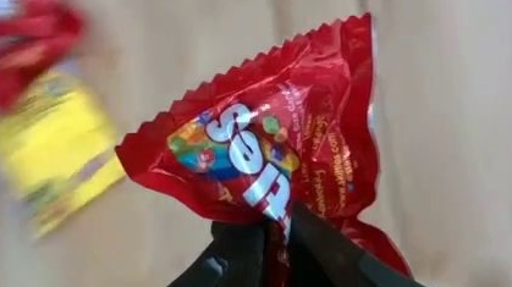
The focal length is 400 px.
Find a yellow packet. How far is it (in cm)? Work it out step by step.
Position in the image: (49, 143)
Endpoints: (20, 100), (87, 200)
Size in the image = √((87 − 20)² + (200 − 100)²) = 120 px
True size ≈ 6.7 cm
Distance = focal length × true size / size in the image = 400 × 6.7 / 120 = 22.3 cm
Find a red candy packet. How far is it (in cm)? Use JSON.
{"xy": [3, 66], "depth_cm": 21.6}
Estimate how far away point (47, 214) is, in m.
0.212
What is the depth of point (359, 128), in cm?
10.5
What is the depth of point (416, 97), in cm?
19.1
